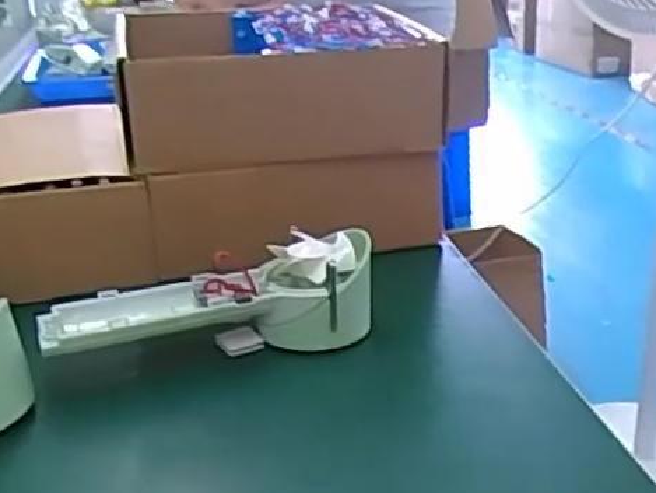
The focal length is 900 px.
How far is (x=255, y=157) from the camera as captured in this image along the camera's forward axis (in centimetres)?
55.3

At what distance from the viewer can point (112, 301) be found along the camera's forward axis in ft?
1.569

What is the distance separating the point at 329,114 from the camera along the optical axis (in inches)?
21.96

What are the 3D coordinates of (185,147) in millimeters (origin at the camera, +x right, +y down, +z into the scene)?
(-85, -59, 537)

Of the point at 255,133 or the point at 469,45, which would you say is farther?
the point at 469,45

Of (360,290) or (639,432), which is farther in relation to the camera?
(639,432)

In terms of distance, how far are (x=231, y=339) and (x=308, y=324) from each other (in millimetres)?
47

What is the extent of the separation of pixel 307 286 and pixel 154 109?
14.2 cm

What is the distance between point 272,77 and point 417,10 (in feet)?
4.741

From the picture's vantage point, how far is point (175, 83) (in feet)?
1.703

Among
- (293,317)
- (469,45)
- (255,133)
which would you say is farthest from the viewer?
(469,45)

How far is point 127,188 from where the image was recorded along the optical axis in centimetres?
54.6

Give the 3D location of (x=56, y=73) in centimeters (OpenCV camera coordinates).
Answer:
(-36.4, -23.2, 121.2)

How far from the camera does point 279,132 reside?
1.808 ft

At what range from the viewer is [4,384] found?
417mm

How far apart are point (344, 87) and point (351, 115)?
0.72 inches

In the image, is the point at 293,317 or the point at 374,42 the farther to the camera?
the point at 374,42

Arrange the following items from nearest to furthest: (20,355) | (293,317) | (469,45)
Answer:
(20,355), (293,317), (469,45)

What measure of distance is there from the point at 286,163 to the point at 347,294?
0.399 ft

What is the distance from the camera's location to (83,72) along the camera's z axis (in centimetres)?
124.1

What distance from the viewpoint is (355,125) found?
1.852 ft

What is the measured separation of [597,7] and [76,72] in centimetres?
73.3

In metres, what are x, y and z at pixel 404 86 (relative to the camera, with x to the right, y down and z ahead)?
(0.049, -0.101, 0.561)
